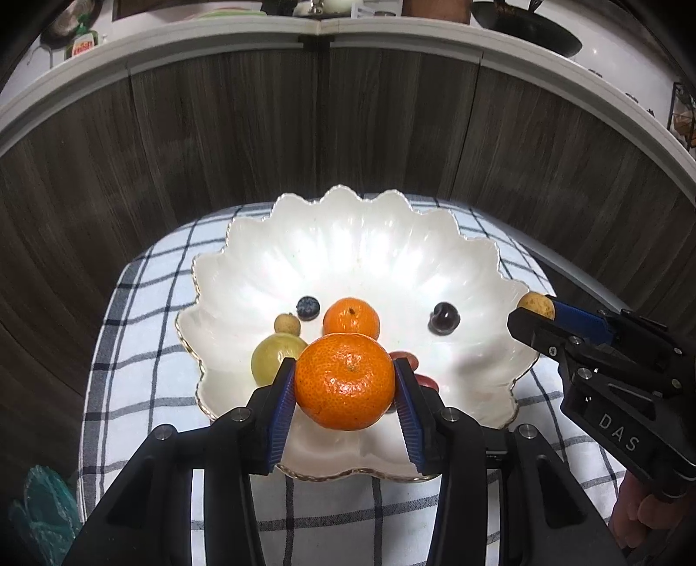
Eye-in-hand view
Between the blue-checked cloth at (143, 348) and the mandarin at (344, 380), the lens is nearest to the mandarin.
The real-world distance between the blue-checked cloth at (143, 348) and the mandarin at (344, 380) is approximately 23 cm.
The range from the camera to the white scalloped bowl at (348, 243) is 29 cm.
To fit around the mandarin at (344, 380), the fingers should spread 4 cm.
